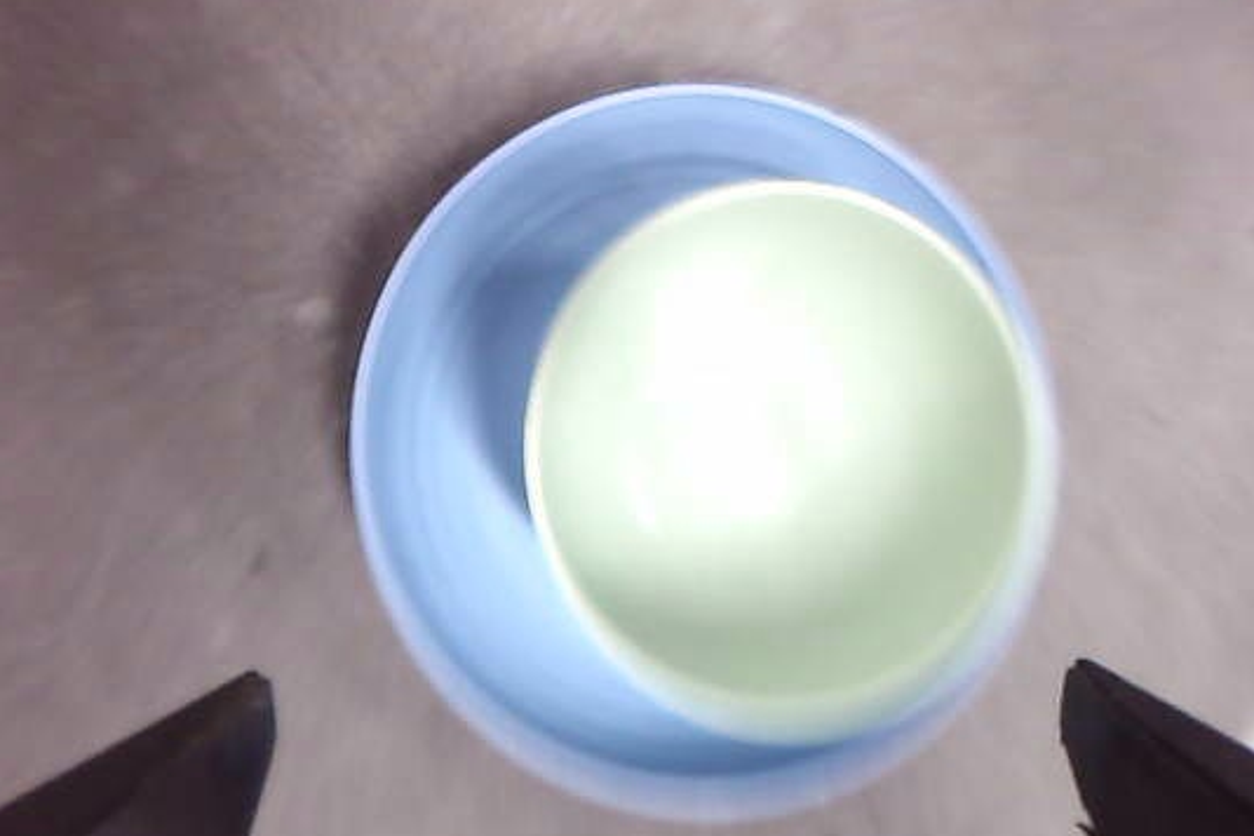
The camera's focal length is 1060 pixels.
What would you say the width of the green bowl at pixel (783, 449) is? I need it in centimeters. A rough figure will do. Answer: 13 cm
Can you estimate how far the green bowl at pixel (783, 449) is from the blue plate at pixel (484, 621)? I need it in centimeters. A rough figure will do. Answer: 10 cm
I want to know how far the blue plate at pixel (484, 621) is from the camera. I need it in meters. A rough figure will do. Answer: 0.29 m
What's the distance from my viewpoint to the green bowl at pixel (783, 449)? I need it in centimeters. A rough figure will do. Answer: 32 cm
